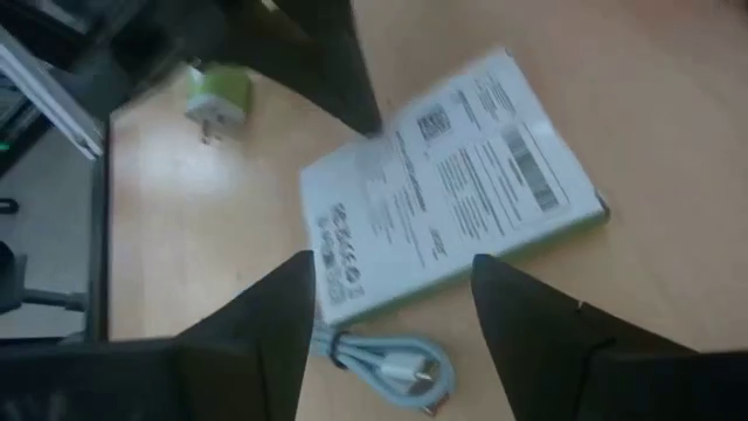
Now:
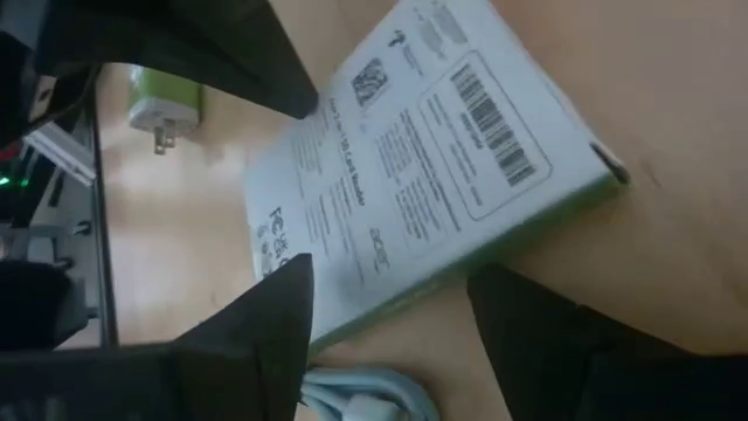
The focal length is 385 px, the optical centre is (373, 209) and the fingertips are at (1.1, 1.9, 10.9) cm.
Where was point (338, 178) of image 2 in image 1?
[401, 188]
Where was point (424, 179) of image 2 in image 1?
[477, 198]
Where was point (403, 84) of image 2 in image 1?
[464, 131]
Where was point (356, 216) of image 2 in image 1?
[418, 217]
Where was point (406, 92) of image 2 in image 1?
[465, 137]
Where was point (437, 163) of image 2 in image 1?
[488, 188]
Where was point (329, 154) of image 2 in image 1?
[393, 169]
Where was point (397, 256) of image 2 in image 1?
[454, 249]
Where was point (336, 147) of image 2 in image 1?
[400, 165]
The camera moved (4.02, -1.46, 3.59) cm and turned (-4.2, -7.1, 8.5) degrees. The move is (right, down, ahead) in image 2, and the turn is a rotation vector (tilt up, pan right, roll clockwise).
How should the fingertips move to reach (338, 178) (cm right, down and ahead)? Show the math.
In image 1: (401, 188)
Lens distortion: small
Without the rotation = (401, 188) rotated by (4.2, 7.1, -8.5) degrees = (444, 151)
Disparity in x = 444 - 338 = 106 px
Pixels from centre = 444 - 373 = 71 px
Depth = (focal length * move right - pixels from centre * move ahead) / disparity = (385 * 4.02 - 71 * 3.59) / 106 = (1547.7 - 254.89) / 106 = 1292.81 / 106 = 12.2 cm
Right of the camera = (x - centre x) * depth / focal length = (338 - 373) * 12.2 / 385 = -1.1 cm
Down from the camera = (y - centre y) * depth / focal length = (178 - 209) * 12.2 / 385 = -1.0 cm
From the fingertips = (right, down, depth) - fingertips = (-1.1, -1.0, 12.2) - (1.1, 1.9, 10.9) = (-2.2, -2.9, 1.3) cm
Between the fingers? no
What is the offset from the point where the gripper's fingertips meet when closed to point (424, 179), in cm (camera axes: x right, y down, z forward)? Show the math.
In image 1: (477, 198)
Lens distortion: small
Without the rotation = (477, 198) rotated by (4.2, 7.1, -8.5) degrees = (526, 149)
Disparity in x = 526 - 424 = 102 px
Pixels from centre = 526 - 373 = 153 px
Depth = (focal length * move right - pixels from centre * move ahead) / disparity = (385 * 4.02 - 153 * 3.59) / 102 = (1547.7 - 549.27) / 102 = 998.43 / 102 = 9.8 cm
Right of the camera = (x - centre x) * depth / focal length = (424 - 373) * 9.8 / 385 = 1.3 cm
Down from the camera = (y - centre y) * depth / focal length = (179 - 209) * 9.8 / 385 = -0.8 cm
From the fingertips = (right, down, depth) - fingertips = (1.3, -0.8, 9.8) - (1.1, 1.9, 10.9) = (0.2, -2.7, -1.1) cm
Between the fingers? no
